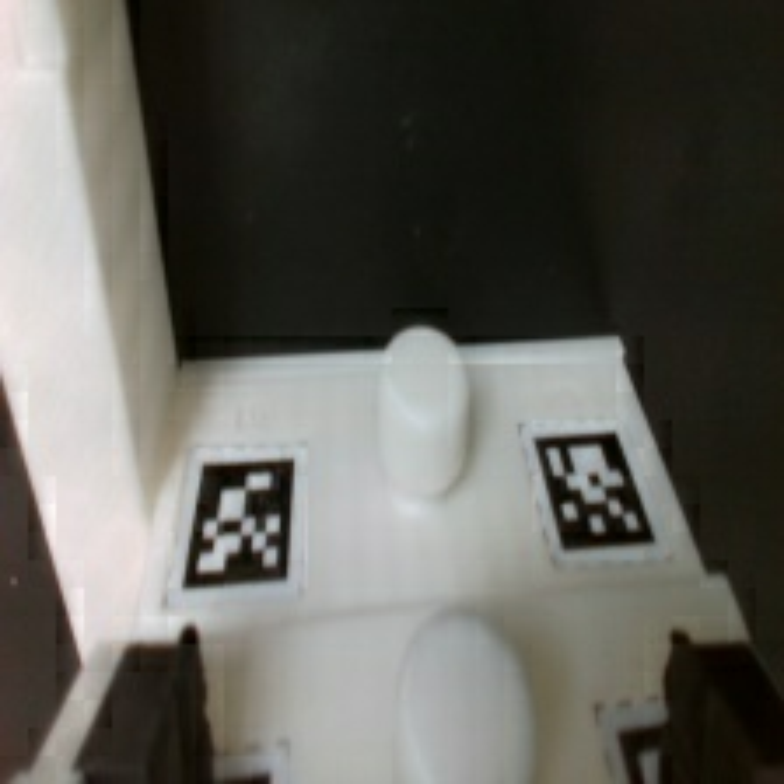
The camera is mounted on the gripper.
open gripper how much for the round white knob @ <421, 397>? Roughly is fine.
18 mm
distance from camera to the round white knob @ <421, 397>? Roughly is fine.
109 mm
